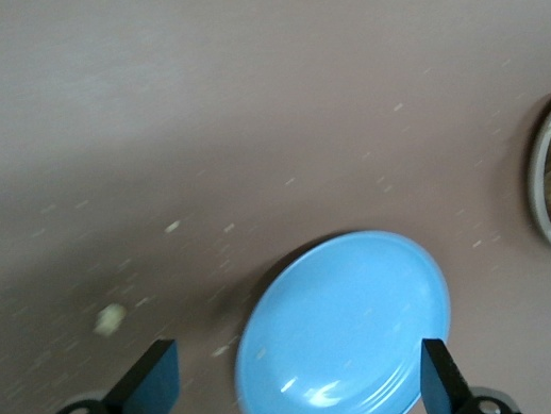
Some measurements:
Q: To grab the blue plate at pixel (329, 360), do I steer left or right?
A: right
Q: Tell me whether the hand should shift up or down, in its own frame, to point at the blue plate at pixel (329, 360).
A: down
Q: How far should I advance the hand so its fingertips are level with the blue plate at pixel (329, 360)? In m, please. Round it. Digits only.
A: 0.19
